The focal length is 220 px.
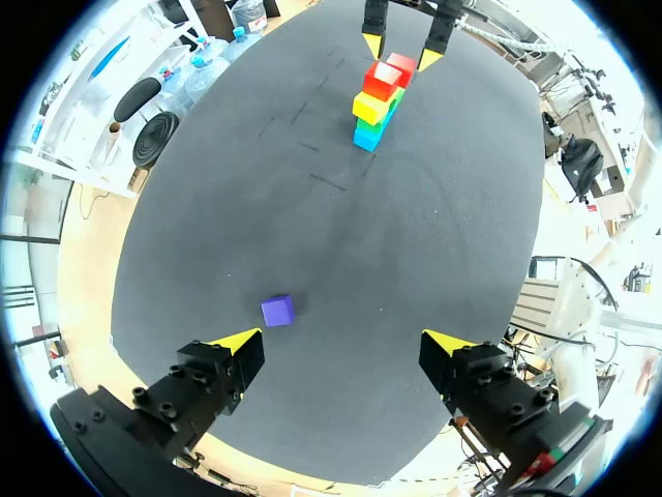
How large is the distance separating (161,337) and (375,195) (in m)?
0.41

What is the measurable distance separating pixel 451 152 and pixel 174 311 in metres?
0.49

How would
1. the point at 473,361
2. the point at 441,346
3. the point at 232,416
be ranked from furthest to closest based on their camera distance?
the point at 232,416, the point at 441,346, the point at 473,361

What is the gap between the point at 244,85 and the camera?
0.27 m

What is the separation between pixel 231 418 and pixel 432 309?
370mm

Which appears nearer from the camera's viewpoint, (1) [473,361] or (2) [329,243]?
(1) [473,361]

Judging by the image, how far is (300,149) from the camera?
27.2cm

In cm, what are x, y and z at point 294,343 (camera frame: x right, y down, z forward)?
(-6.1, 11.8, 26.5)

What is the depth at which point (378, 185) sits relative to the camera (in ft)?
0.90

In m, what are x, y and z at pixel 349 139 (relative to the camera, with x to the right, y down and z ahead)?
(0.012, -0.159, 0.276)

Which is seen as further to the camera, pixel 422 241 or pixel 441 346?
pixel 422 241

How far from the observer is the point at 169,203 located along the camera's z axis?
259 mm

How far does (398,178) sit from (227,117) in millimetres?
289

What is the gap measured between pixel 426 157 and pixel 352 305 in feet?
0.77

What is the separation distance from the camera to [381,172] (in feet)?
0.91

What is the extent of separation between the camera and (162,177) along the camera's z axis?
0.26 m

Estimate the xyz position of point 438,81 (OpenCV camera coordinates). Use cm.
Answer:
(18.5, -32.7, 28.7)

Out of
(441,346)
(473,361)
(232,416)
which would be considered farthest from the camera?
(232,416)

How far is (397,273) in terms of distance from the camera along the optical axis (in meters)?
0.27

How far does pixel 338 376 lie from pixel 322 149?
1.022ft

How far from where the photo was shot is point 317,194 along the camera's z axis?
0.891 ft

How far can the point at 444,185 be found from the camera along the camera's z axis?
279 mm

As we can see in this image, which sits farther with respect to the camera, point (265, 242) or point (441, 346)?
point (265, 242)
